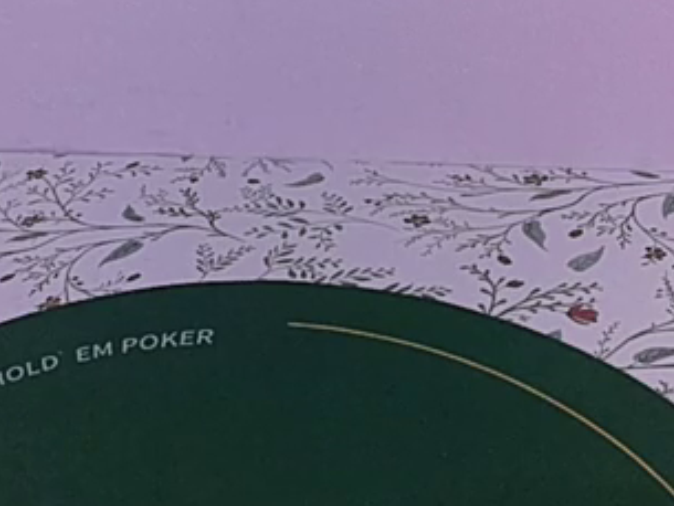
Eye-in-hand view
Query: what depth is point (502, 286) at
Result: It's about 38.7 centimetres away.
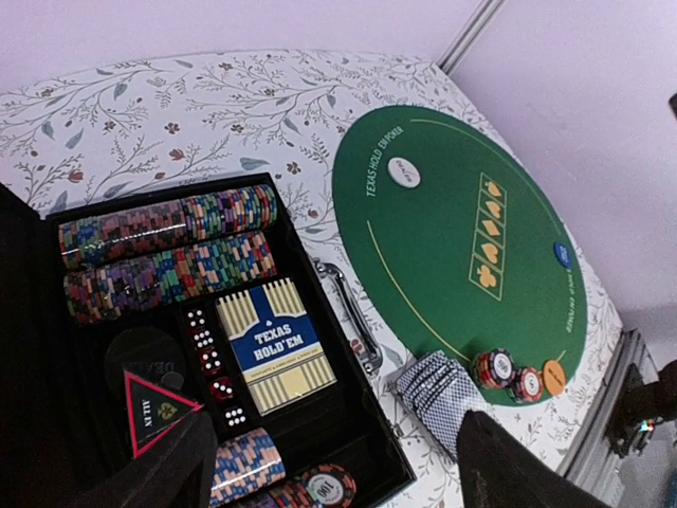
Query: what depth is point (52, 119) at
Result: It's about 29.0 centimetres away.
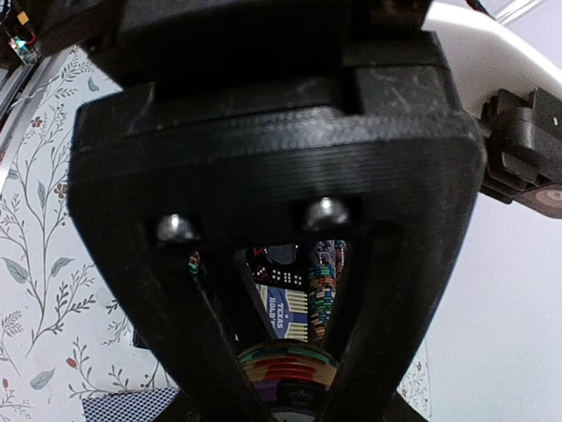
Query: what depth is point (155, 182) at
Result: It's about 3.5 centimetres away.
